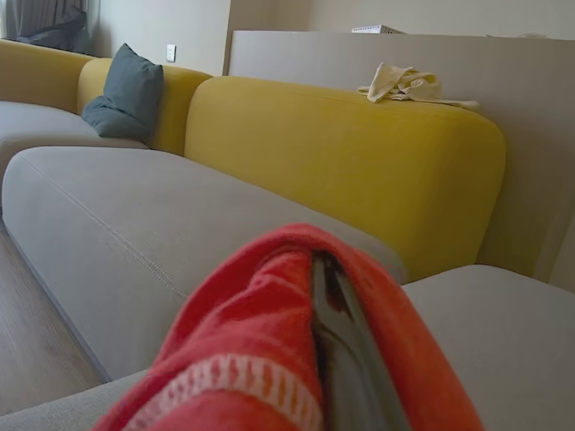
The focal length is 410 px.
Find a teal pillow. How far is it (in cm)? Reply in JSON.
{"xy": [120, 114], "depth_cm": 154.6}
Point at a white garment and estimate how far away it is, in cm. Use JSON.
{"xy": [401, 83], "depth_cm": 102.5}
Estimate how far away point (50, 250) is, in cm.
88.4
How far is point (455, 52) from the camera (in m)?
1.130
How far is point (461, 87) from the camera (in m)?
1.121
